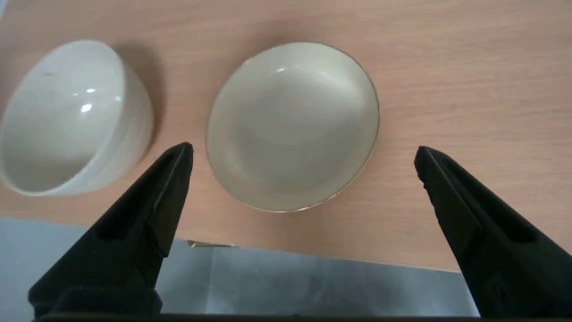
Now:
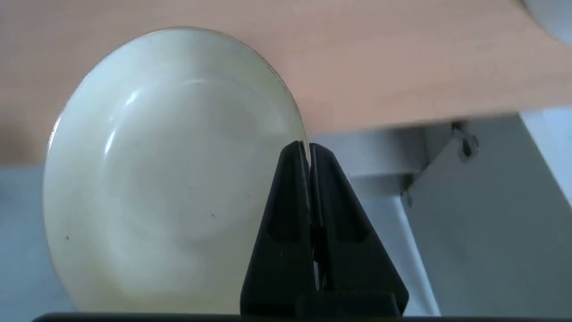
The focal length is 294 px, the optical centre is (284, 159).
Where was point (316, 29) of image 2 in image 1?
[433, 113]
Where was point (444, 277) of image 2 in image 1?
out of view
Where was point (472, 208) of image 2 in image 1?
out of view
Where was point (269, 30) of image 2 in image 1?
[364, 106]
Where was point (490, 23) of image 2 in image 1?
out of view
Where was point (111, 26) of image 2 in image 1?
[165, 67]
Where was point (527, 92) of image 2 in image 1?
out of view
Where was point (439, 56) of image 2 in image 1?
out of view
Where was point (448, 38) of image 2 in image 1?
out of view
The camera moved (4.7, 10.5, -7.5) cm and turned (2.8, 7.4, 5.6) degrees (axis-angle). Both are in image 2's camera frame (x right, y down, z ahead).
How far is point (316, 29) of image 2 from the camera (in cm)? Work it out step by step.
In image 1: (433, 113)
Lens distortion: small
Without the rotation = (433, 113) rotated by (-2.8, -7.4, -5.6) degrees = (383, 118)
Shift in y = 118 - 29 = 89 px
Pixels from centre = 118 - 159 = -41 px
Depth = (focal length * move down - pixels from centre * move ahead) / shift = (294 * 10.5 - (-41) * (-7.5)) / 89 = (3087 - 307.5) / 89 = 2779.5 / 89 = 31.2 cm
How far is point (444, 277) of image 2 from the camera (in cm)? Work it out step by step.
In image 1: out of view, so can't triangulate
Depth by eye: about 66.3 cm
